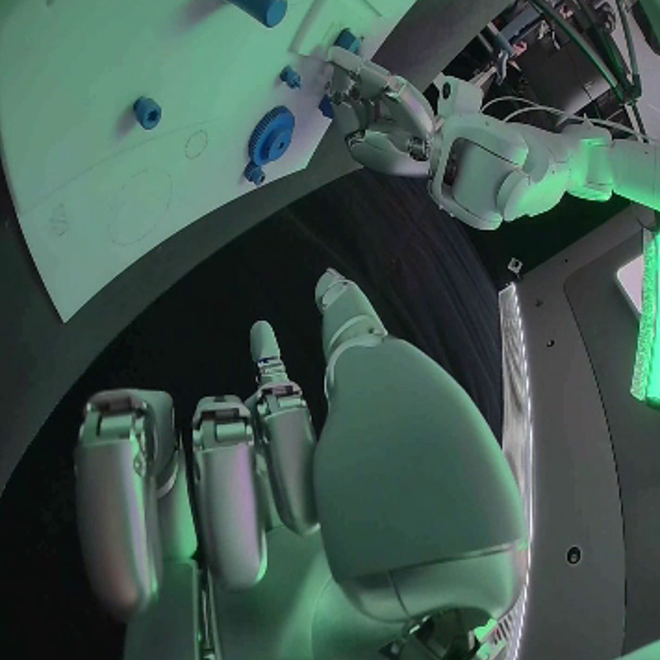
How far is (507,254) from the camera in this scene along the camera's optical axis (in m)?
2.500

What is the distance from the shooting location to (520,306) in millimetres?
2158

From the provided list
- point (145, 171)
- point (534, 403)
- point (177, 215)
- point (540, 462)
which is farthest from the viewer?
point (534, 403)

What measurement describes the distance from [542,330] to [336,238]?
1.978 meters

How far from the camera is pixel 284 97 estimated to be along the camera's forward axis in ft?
0.738

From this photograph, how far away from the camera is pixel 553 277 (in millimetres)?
2025

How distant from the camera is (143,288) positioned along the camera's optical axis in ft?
0.824

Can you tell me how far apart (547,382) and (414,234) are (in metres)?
1.284

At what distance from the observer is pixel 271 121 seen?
225mm

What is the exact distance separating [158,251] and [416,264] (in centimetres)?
139.0

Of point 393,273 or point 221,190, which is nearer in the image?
point 221,190

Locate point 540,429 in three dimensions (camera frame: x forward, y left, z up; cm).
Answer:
(120.7, -135.2, -46.3)

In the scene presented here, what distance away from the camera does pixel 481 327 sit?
1813 mm

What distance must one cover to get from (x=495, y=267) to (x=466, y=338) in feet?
5.211

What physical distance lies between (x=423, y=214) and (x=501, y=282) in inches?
58.94

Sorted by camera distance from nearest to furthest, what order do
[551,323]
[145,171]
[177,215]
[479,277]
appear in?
[145,171] < [177,215] < [551,323] < [479,277]

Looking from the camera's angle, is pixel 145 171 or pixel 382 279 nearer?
pixel 145 171

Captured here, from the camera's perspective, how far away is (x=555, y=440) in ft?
3.548

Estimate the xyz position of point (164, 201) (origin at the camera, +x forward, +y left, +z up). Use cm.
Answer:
(18.8, 14.6, 9.6)

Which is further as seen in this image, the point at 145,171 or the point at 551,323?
the point at 551,323

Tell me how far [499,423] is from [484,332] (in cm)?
63.5

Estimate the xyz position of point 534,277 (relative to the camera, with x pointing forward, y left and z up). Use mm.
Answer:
(2268, -2294, 555)

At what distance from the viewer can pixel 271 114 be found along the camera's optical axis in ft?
0.739
